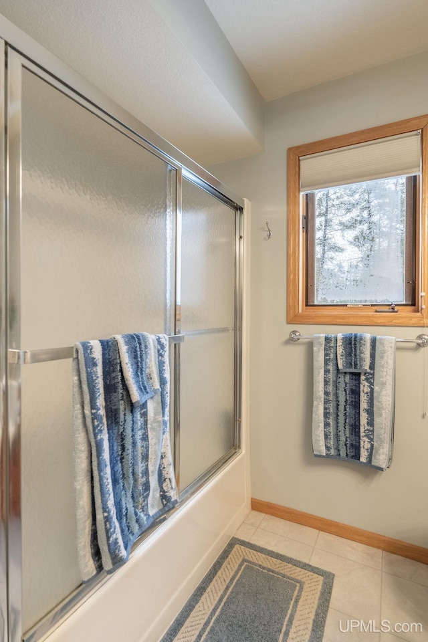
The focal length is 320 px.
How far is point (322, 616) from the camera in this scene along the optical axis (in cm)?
125

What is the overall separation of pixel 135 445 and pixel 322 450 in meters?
1.11

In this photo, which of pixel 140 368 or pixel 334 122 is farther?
pixel 334 122

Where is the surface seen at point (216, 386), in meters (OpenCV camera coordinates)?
(0.01, 0.33, 1.66)

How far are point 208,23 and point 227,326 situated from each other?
51.3 inches

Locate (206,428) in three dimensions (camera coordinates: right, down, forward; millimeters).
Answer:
(-37, 518, 1565)

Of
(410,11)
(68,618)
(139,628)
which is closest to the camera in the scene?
(68,618)

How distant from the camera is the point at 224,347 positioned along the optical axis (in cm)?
174

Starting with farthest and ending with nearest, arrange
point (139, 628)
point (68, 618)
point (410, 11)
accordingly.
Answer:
point (410, 11) → point (139, 628) → point (68, 618)

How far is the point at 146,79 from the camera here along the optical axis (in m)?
1.28

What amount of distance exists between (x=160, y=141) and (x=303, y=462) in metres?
1.71

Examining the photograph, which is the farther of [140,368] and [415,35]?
[415,35]

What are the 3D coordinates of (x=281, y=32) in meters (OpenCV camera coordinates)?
(0.29, -1.25, 1.40)

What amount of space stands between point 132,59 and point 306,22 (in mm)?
762

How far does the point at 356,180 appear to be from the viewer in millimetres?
1640

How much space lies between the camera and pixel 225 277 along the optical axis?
173 cm

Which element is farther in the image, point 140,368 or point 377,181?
point 377,181

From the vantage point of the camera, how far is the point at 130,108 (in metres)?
1.48

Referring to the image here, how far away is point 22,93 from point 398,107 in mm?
1633

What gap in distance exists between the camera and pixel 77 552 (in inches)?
34.9

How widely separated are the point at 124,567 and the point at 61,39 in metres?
1.72

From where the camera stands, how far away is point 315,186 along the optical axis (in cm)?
174

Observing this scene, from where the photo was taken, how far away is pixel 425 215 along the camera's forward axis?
1.52 meters
